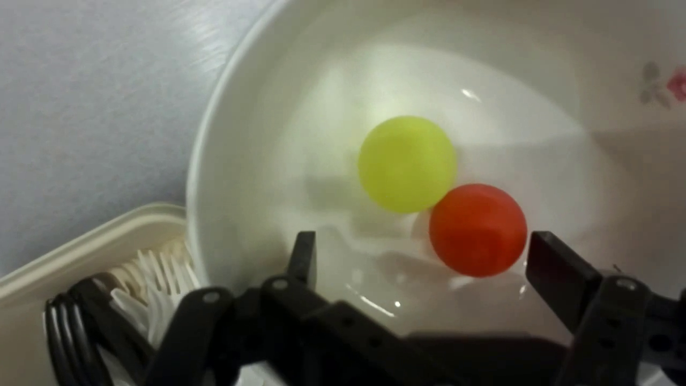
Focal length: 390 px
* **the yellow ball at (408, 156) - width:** 4.4 centimeters
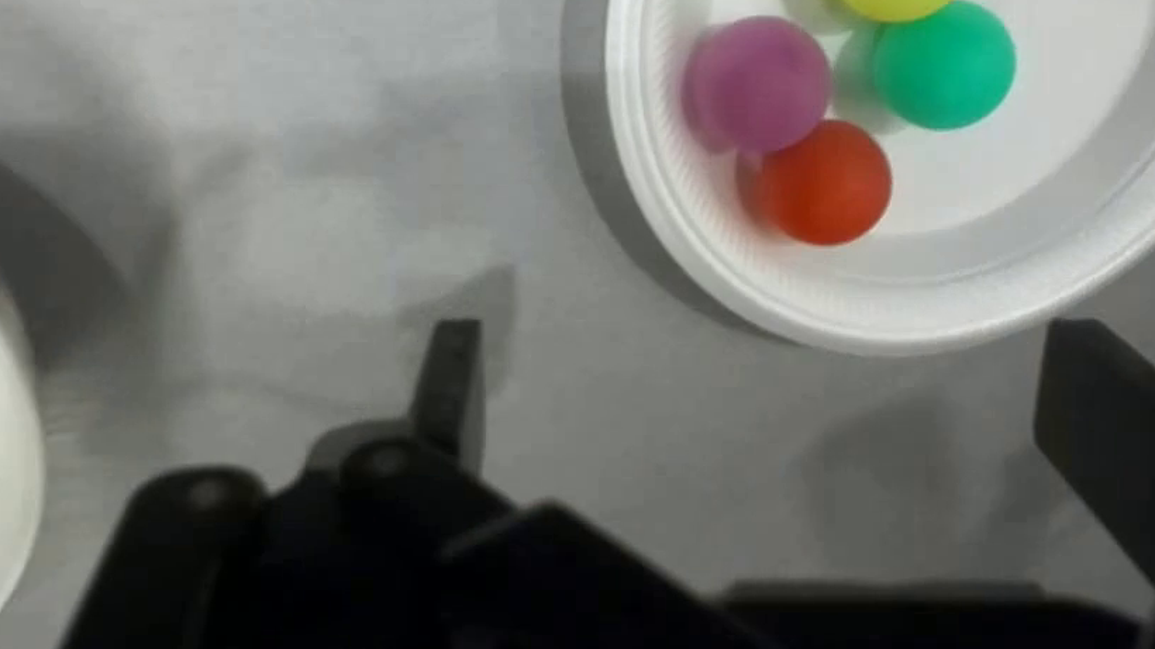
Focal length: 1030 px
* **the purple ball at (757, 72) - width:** 4.3 centimeters
